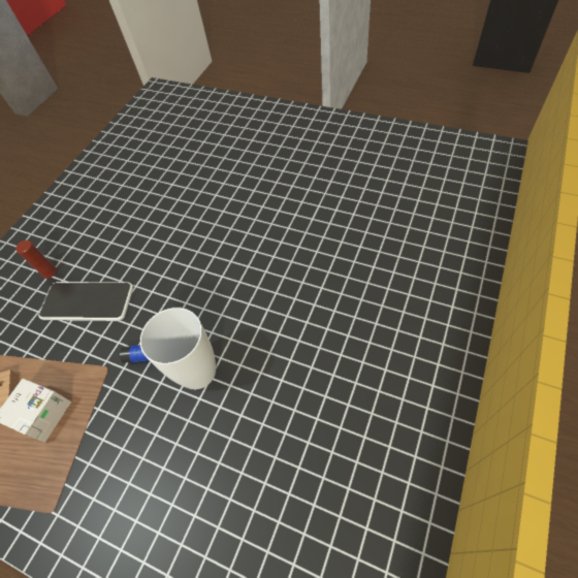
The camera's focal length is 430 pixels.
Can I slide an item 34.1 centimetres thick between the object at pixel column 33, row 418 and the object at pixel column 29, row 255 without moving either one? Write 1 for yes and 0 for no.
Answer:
0
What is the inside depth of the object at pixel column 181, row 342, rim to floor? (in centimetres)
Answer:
12.8
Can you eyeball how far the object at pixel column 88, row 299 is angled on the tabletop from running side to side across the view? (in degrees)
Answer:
4
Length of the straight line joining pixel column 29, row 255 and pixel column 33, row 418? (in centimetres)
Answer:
29.4
